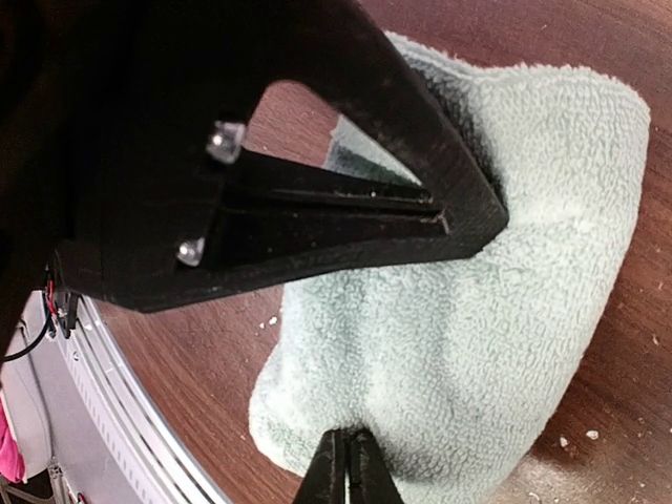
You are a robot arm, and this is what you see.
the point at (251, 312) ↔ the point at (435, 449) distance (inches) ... 4
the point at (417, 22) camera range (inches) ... 4
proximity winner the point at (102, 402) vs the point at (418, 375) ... point at (418, 375)
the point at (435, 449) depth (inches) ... 3
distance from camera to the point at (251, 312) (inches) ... 6
